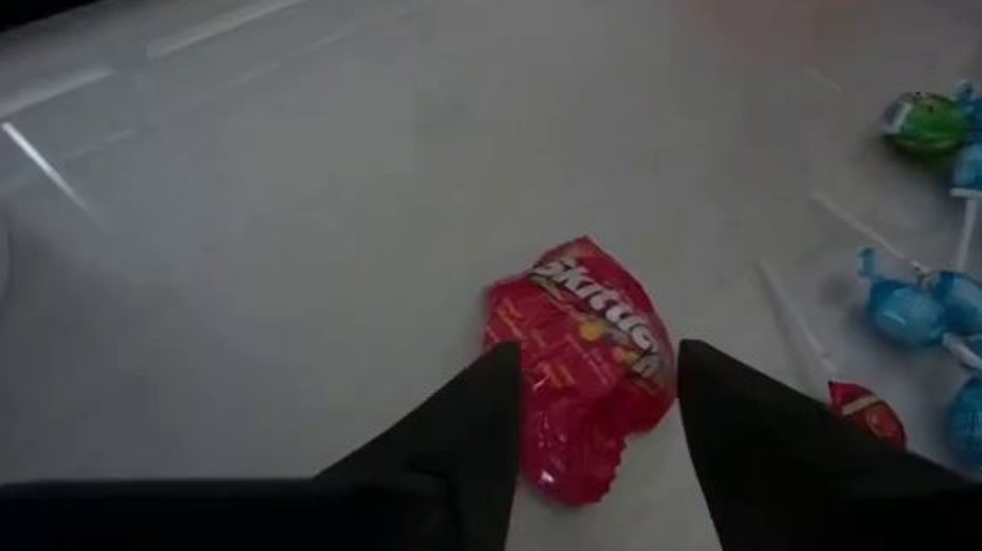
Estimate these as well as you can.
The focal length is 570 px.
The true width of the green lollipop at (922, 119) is 1.2 inches.
